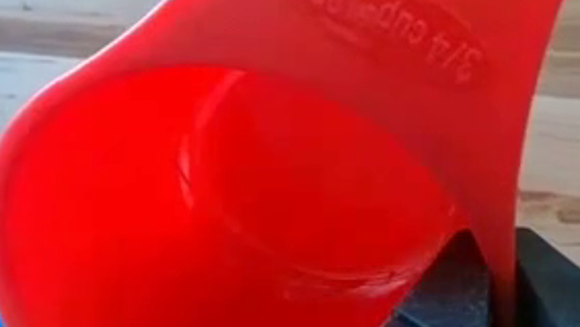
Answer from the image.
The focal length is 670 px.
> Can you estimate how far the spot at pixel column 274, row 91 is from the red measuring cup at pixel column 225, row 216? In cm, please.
3 cm
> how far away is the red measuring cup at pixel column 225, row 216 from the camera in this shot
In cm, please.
14 cm
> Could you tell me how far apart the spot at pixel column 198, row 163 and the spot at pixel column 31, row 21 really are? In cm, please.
30 cm
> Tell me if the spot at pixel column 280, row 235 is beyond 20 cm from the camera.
No
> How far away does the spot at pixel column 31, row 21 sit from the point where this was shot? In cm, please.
40 cm
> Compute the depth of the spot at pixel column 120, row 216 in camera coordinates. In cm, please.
13 cm
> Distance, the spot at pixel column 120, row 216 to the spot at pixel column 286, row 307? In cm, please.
3 cm
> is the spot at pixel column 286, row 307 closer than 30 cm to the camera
Yes
